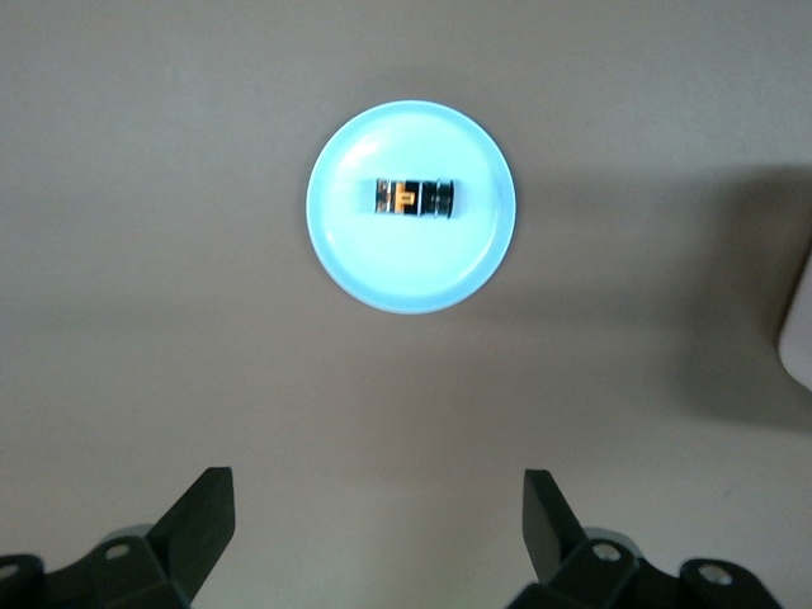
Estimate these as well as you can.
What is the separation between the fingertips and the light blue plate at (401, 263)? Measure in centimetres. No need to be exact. 32 cm
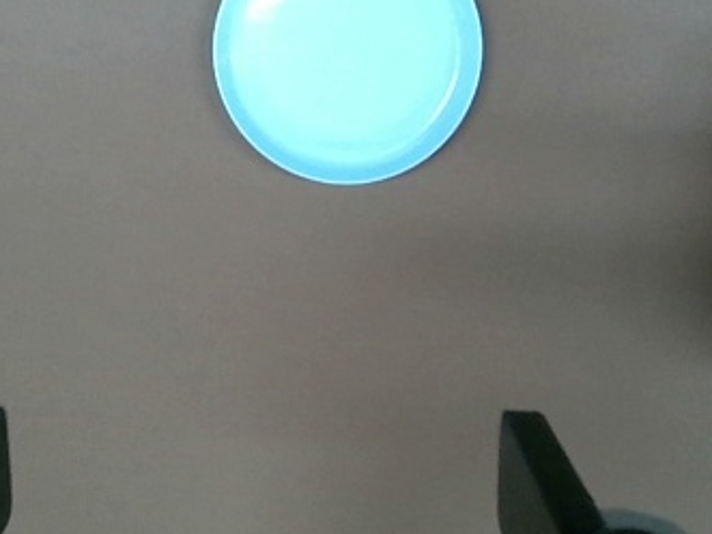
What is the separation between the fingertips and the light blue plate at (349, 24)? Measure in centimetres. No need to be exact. 45 cm
